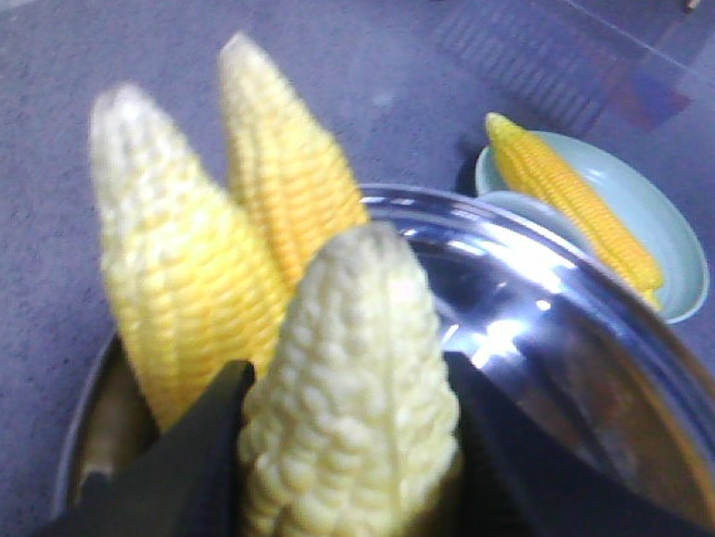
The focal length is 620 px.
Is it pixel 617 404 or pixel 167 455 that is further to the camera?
pixel 617 404

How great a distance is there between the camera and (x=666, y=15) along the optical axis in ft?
3.125

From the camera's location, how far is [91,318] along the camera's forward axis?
0.327m

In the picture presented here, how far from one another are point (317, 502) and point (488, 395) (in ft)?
0.104

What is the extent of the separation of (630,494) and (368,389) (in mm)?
33

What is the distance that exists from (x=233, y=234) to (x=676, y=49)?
36.16 inches

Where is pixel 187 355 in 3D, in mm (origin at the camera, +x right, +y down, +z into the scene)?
(-41, 21, 151)

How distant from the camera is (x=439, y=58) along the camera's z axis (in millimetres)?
637

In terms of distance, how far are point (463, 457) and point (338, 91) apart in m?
0.479

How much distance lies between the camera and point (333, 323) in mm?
82

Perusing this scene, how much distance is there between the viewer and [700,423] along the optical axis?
0.243 m

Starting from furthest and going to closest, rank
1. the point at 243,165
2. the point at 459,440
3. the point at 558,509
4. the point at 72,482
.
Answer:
the point at 243,165, the point at 72,482, the point at 459,440, the point at 558,509

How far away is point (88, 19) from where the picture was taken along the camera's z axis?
1.585 feet

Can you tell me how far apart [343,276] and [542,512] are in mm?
35

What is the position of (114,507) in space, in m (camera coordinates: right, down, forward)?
(-0.027, 0.026, 0.070)

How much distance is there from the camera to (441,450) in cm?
9.2

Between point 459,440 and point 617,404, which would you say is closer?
point 459,440

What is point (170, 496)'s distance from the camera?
7.3 centimetres

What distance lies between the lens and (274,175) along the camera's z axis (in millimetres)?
181

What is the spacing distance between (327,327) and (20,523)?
24.5 centimetres

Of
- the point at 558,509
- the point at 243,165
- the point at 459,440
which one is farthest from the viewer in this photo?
the point at 243,165

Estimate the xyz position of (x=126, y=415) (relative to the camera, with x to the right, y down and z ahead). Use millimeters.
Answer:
(-62, 39, 168)
